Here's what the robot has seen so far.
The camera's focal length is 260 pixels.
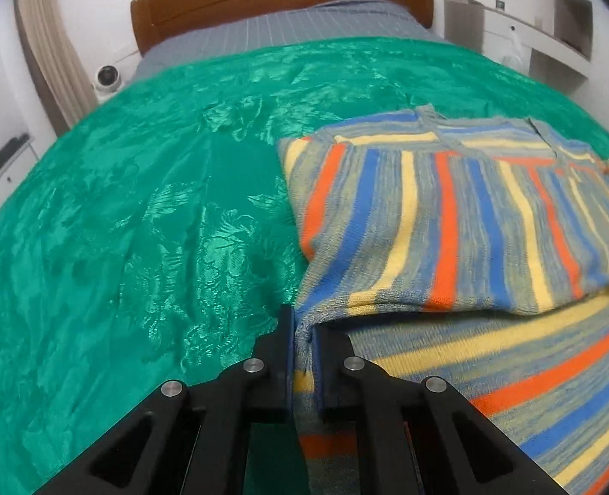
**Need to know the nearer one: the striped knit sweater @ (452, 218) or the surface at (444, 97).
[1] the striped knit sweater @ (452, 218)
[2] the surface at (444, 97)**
1

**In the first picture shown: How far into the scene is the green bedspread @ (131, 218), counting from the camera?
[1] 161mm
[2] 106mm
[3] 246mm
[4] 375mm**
1

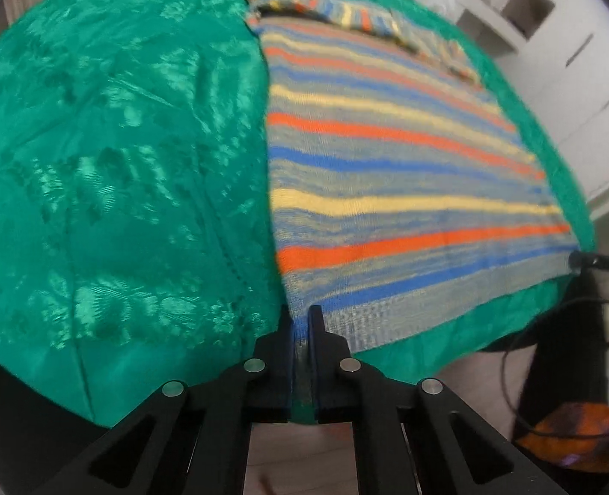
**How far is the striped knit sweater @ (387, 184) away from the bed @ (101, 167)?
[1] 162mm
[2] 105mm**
1

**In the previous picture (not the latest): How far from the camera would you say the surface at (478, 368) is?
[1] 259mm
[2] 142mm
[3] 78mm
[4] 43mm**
3

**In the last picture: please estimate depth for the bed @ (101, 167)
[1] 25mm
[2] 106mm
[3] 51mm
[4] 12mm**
2

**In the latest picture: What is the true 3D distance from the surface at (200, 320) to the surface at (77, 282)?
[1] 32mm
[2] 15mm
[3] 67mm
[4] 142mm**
3

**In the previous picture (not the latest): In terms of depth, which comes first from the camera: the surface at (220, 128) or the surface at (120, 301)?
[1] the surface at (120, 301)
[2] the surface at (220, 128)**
1

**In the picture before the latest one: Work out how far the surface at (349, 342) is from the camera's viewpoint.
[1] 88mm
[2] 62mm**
1

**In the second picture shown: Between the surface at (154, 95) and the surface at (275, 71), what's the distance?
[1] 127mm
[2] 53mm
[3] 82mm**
3

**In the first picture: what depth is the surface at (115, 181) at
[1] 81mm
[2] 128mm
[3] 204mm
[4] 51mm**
3

